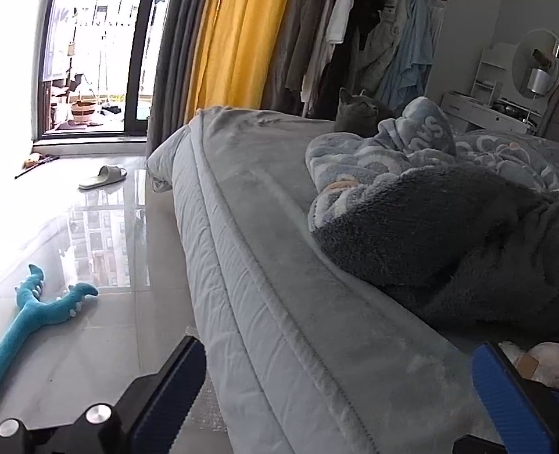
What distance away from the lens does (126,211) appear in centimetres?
133.2

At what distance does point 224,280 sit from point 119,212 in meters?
1.007

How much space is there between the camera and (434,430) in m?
0.216

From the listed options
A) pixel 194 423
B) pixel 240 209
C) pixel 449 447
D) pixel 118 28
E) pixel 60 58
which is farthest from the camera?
pixel 118 28

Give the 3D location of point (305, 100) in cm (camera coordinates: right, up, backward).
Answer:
(11.7, 64.5, -174.7)

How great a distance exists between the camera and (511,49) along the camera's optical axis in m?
1.974

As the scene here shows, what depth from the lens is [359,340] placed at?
305mm

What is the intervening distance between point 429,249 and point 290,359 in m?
0.168

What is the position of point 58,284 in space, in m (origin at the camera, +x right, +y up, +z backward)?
(-0.659, -0.157, -0.900)

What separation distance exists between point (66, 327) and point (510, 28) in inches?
120.71

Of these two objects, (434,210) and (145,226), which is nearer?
(434,210)

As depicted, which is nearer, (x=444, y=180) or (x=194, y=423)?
(x=444, y=180)

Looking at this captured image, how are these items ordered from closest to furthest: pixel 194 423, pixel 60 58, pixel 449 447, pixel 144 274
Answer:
pixel 449 447, pixel 194 423, pixel 144 274, pixel 60 58

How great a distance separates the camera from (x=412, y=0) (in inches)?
63.54

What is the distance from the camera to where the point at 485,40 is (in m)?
2.109

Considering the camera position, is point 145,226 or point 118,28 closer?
point 145,226

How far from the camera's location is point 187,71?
1604mm

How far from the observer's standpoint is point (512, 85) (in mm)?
1980

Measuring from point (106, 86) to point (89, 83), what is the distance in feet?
0.497

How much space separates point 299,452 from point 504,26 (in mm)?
2956

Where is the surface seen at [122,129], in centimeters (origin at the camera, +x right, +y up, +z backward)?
(-98.0, 59.6, -200.2)

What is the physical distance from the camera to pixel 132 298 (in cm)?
92.3

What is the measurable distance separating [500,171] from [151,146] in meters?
1.574
